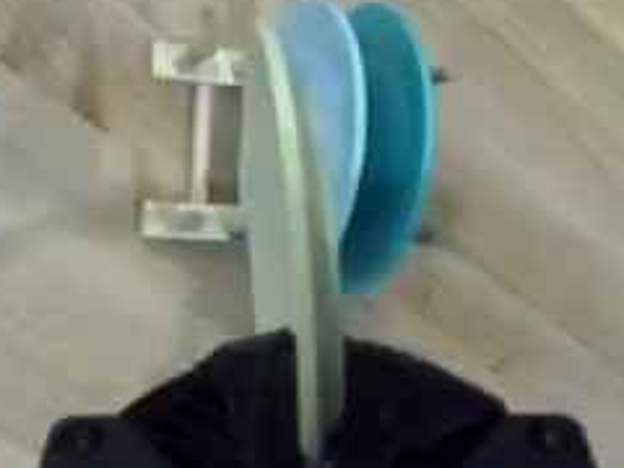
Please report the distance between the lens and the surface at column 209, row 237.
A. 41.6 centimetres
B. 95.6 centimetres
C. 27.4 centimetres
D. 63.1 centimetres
A
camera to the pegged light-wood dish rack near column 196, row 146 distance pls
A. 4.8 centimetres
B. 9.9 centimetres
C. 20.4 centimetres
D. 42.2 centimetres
D
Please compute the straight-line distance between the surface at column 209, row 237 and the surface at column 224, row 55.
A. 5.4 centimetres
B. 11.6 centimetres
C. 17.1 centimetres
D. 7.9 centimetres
D
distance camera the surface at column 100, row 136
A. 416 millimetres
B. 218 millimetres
A
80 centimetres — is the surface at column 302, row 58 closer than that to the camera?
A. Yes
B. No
A
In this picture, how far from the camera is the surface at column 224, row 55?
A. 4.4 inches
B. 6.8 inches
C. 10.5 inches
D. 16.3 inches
D
